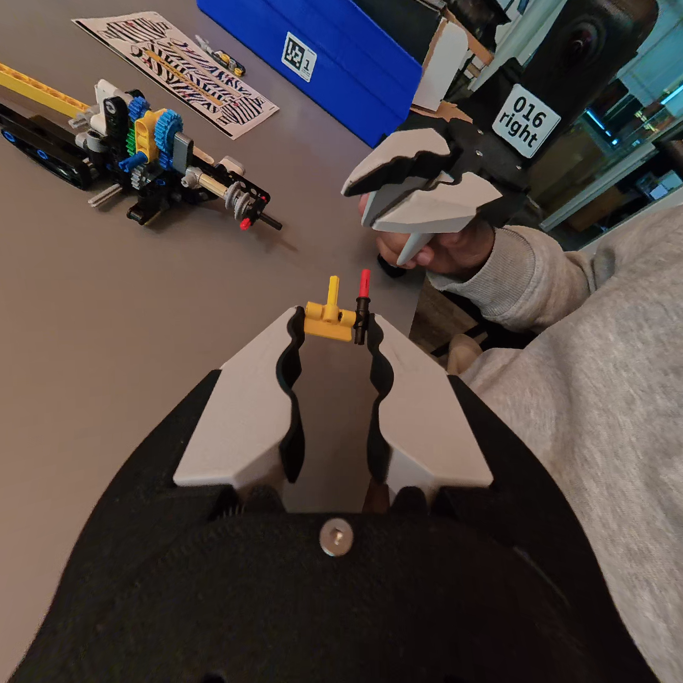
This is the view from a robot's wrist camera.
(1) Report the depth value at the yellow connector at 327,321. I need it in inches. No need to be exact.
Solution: around 5 in
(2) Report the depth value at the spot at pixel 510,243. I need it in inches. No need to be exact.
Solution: around 11 in
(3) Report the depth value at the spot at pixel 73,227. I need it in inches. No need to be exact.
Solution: around 7 in
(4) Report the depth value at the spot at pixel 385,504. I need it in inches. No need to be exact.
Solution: around 7 in
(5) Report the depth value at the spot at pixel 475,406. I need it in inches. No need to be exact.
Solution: around 3 in
